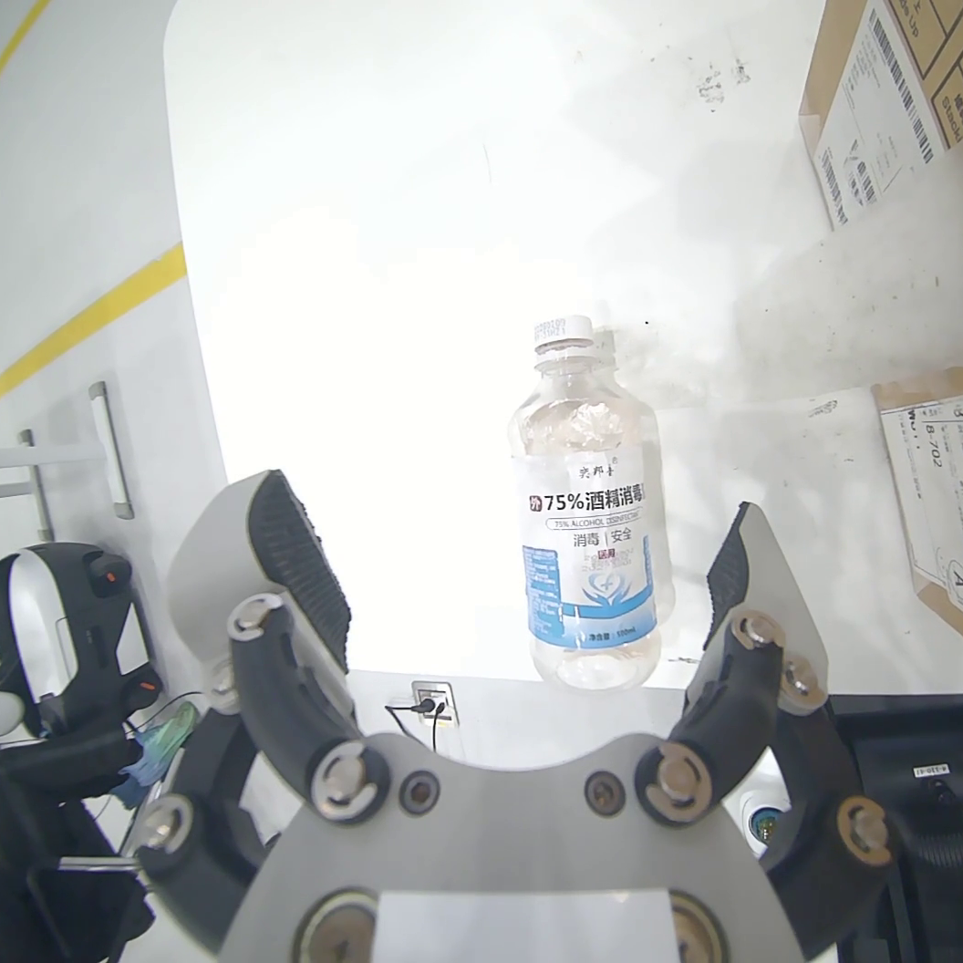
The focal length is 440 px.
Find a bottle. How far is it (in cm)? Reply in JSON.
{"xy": [584, 442], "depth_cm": 19.1}
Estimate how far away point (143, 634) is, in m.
1.449
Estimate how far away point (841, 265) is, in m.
0.192
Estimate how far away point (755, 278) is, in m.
0.206
